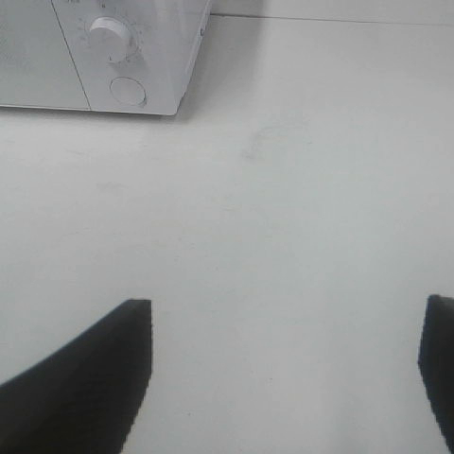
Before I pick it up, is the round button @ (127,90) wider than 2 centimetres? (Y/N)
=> Y.
